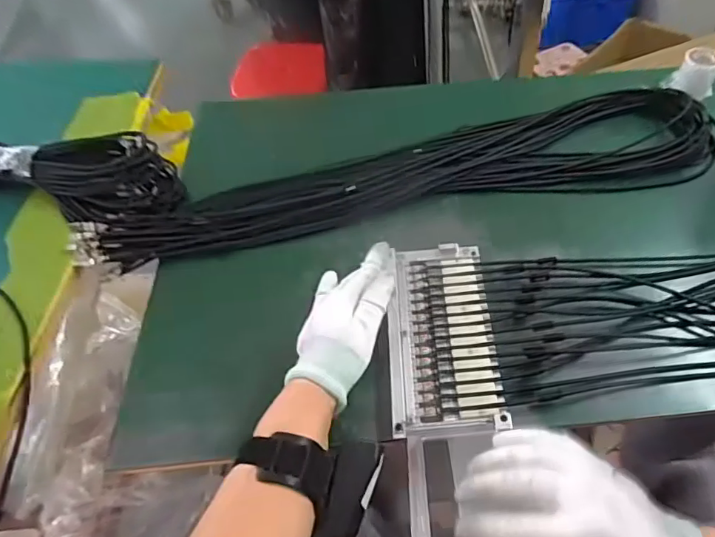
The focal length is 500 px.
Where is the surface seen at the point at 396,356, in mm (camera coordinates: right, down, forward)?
(37, 80, 444)

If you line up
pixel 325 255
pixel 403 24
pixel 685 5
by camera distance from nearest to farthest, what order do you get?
pixel 325 255
pixel 403 24
pixel 685 5

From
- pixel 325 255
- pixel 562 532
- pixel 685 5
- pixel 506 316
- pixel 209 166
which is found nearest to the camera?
pixel 562 532

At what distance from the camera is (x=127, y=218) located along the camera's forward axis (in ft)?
1.937

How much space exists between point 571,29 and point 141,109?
6.053ft

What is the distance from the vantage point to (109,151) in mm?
639

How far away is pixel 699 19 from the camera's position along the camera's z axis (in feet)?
5.171

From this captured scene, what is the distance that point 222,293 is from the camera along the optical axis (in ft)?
1.991

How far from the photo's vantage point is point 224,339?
596 mm

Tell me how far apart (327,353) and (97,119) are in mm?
502

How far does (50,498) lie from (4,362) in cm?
34.7

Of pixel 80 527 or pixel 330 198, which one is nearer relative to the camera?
pixel 330 198

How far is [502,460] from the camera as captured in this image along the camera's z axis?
0.308 m

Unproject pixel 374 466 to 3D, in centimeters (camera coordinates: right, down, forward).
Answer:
(1.4, 14.8, 36.4)

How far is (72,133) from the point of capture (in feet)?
2.247

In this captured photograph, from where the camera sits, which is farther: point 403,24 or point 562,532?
point 403,24

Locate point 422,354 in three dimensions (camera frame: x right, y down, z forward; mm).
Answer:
(61, 80, 449)

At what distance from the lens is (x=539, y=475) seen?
0.944ft

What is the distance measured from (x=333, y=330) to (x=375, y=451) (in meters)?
0.101

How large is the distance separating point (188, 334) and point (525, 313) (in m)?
0.360

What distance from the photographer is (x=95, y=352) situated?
84.6 cm

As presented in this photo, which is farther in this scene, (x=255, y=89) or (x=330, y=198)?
(x=255, y=89)

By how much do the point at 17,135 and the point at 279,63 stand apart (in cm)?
60.7
